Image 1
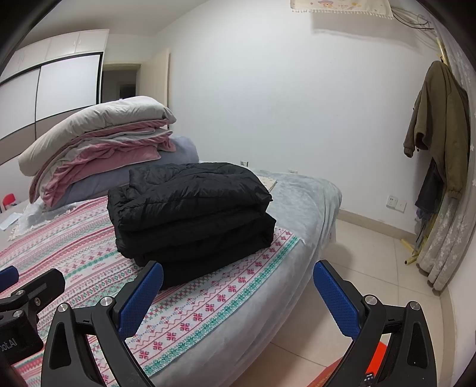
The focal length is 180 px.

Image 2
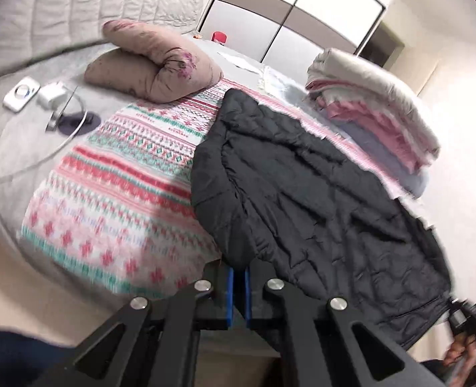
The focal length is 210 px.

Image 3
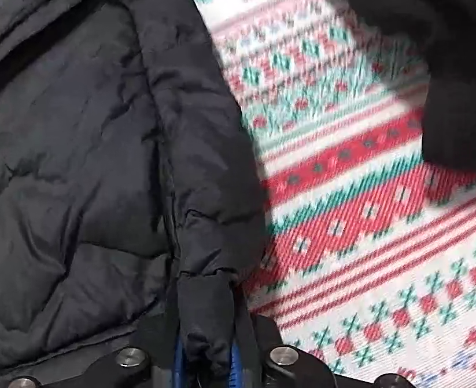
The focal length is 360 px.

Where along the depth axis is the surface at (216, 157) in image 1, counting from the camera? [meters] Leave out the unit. 2.05
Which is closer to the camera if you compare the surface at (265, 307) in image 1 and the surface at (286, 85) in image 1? surface at (265, 307) in image 1
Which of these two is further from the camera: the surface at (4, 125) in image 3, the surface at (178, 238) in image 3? surface at (4, 125) in image 3
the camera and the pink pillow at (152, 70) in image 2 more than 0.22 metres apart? yes
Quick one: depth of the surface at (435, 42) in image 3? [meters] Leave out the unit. 0.10
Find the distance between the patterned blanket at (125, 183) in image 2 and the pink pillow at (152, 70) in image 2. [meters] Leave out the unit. 0.26
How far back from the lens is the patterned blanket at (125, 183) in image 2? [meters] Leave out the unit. 0.23
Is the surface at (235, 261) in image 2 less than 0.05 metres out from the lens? no
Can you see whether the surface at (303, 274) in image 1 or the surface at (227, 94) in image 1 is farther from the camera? surface at (227, 94) in image 1
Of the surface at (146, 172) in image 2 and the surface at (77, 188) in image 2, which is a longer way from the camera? surface at (146, 172) in image 2
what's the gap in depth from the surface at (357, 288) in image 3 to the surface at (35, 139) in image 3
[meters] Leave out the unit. 0.05
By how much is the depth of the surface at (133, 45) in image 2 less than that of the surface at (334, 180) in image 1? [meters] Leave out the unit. 1.04
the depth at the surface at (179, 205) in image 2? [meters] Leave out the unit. 0.25
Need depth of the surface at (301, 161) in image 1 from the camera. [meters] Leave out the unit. 1.47
